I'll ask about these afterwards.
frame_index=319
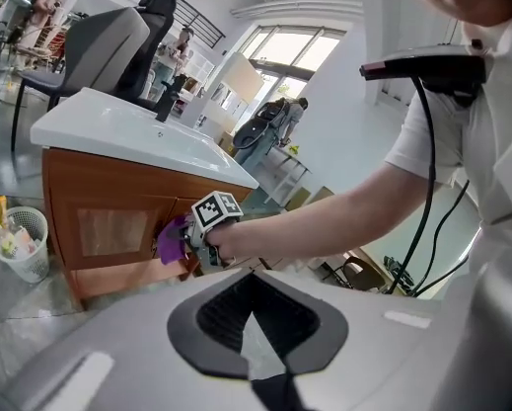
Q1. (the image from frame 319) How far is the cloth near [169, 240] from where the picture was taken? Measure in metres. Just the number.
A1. 0.35

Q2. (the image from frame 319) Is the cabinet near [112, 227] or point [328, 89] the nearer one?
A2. cabinet near [112, 227]

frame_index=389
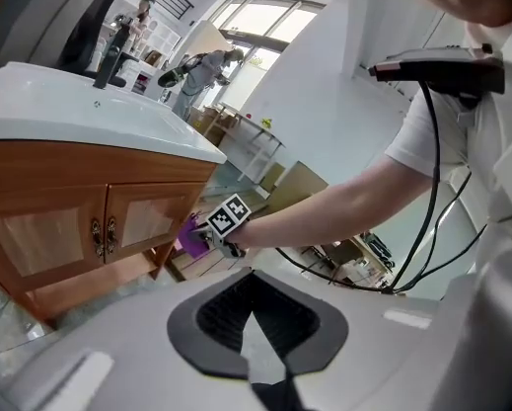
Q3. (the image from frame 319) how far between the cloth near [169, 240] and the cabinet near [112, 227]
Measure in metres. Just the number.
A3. 0.15

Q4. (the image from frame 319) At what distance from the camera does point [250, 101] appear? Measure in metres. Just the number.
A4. 3.17

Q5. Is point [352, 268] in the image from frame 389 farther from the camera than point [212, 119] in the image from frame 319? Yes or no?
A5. No

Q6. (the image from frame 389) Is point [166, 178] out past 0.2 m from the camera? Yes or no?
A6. Yes

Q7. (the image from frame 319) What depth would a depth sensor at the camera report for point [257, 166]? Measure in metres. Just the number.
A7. 3.01

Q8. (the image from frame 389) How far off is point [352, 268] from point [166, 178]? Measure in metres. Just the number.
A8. 3.05

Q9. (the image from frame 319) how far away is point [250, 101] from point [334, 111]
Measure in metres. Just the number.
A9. 1.98

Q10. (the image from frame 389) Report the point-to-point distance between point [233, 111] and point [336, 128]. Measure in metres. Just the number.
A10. 1.76

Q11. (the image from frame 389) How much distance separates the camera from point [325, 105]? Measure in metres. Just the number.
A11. 2.17

